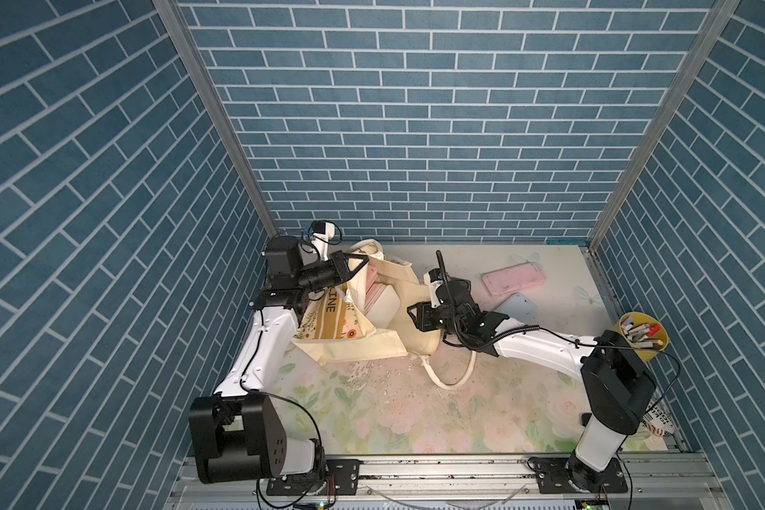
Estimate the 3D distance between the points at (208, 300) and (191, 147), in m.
0.383
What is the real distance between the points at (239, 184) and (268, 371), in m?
0.762
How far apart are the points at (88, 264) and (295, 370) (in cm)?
51.2
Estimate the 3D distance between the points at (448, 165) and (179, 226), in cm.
72.8
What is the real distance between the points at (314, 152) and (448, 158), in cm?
40.5
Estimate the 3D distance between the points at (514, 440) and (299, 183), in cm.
98.2
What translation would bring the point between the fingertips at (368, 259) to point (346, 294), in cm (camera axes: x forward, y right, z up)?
-5.0, -3.9, -8.1
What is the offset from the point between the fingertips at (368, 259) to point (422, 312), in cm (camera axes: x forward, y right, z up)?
-2.0, 12.8, -12.5
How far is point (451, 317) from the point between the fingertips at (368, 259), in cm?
24.8
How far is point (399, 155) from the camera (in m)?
0.997
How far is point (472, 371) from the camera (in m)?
0.913
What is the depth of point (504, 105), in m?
0.881
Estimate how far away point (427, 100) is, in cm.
87.5
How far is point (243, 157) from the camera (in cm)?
97.7
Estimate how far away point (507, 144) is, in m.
0.968
